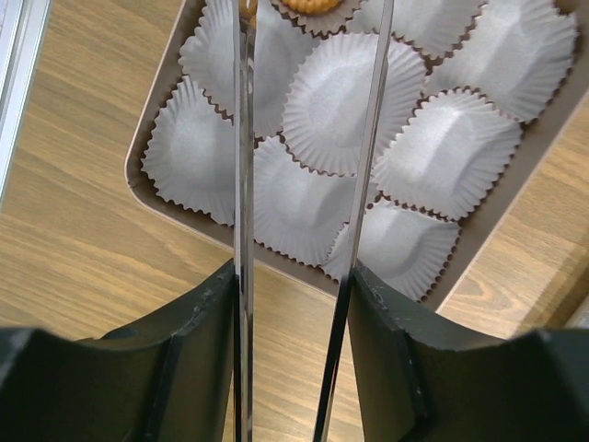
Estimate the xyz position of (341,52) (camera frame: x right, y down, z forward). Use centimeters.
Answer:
(2.3, -9.0, 18.8)

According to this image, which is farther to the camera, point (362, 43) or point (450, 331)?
point (362, 43)

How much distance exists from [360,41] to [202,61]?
84 mm

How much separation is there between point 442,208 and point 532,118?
6.6 cm

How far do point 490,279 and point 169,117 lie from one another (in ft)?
0.77

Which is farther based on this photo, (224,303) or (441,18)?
(441,18)

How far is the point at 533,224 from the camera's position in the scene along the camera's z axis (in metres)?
0.24

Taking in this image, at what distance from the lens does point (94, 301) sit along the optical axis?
271 mm

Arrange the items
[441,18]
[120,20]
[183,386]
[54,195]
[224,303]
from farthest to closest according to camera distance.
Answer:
[54,195], [120,20], [441,18], [224,303], [183,386]

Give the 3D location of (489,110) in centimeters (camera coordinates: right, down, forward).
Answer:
(10.7, -6.3, 19.9)

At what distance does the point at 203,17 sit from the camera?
0.600 ft

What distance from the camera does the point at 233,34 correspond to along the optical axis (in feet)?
0.62

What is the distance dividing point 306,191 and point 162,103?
9.4 centimetres

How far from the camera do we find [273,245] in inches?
8.63

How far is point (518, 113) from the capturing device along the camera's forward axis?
196 millimetres

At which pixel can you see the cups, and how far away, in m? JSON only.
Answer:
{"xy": [331, 102], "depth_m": 0.193}

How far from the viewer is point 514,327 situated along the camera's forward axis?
0.26 meters

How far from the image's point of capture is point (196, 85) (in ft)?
0.63
